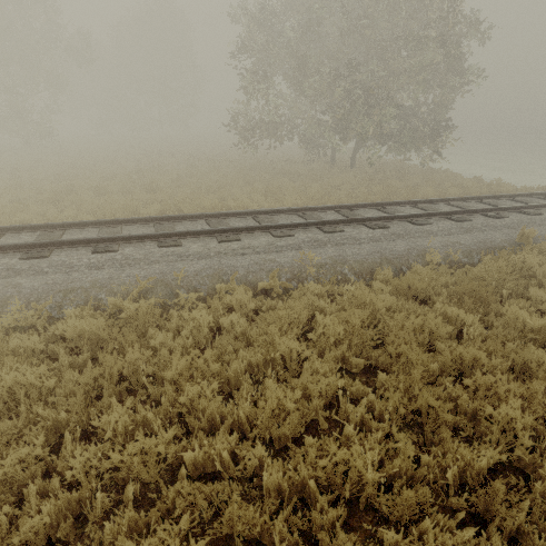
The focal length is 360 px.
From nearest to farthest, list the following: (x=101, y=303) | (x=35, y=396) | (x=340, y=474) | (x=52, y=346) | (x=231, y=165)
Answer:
(x=340, y=474) → (x=35, y=396) → (x=52, y=346) → (x=101, y=303) → (x=231, y=165)

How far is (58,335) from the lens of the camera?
5744 millimetres

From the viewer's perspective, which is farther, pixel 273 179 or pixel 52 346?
pixel 273 179

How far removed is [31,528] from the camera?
2.80m

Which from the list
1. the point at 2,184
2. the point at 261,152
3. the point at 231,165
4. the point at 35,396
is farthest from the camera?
the point at 261,152

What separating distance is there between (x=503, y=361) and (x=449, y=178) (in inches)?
649

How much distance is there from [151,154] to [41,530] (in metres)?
28.2

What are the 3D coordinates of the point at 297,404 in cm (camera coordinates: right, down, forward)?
(30, 163, 429)

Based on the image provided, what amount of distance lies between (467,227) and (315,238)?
4.63m

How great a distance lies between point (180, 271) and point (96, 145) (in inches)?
1358

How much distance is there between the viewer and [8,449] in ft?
11.6

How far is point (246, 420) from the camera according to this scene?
3.92m

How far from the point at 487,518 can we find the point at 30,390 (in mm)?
5150

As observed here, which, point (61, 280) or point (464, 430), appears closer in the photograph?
point (464, 430)

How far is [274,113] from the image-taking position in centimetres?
1997

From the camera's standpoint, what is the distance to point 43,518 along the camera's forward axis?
2801 millimetres

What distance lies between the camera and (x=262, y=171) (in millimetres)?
21279

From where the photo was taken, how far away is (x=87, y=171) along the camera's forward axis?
1959cm

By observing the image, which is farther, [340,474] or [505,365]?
[505,365]

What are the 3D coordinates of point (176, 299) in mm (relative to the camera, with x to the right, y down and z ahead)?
(-1707, 485, 6176)
